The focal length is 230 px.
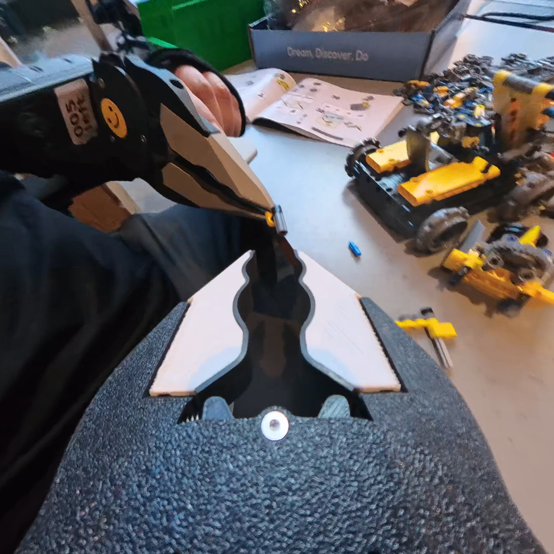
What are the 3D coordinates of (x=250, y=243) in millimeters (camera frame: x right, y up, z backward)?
(-50, 62, -429)

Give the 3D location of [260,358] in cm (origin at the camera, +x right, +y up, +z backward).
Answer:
(-1.4, -6.6, -18.8)

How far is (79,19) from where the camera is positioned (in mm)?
4291

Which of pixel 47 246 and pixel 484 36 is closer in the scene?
pixel 47 246

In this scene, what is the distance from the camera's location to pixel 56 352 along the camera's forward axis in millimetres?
154

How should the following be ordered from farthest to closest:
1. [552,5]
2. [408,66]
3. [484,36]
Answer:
[552,5]
[484,36]
[408,66]

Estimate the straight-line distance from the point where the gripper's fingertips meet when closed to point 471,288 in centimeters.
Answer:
14.9

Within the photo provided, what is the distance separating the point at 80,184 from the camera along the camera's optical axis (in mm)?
366

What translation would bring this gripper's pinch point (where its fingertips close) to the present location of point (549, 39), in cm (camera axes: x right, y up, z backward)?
(43.6, 36.6, -21.9)

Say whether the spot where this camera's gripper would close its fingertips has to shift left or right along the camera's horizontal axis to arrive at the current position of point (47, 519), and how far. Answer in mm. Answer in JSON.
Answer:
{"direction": "left", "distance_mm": 41}

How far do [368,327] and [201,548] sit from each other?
0.07 metres

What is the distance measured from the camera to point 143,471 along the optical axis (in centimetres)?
4.5

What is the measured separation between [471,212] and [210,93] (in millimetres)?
243

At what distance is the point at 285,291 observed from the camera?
0.20 m

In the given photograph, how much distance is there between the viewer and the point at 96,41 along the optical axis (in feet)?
10.66

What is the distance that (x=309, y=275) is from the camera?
11.1 cm

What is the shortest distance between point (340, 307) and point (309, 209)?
172 mm

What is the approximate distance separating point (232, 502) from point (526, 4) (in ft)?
2.89

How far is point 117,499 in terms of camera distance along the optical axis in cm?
4.1

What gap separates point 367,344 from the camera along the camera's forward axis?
0.249 feet

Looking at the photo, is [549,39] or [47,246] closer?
[47,246]

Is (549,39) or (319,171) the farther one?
(549,39)

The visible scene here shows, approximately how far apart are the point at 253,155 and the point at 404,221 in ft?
0.44

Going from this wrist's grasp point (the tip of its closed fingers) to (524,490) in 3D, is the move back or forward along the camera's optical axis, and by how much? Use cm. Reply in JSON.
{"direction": "back", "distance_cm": 3.8}

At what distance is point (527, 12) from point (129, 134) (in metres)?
0.76

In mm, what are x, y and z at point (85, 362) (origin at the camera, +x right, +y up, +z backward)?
(-137, -61, -167)

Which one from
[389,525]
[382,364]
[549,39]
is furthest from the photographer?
[549,39]
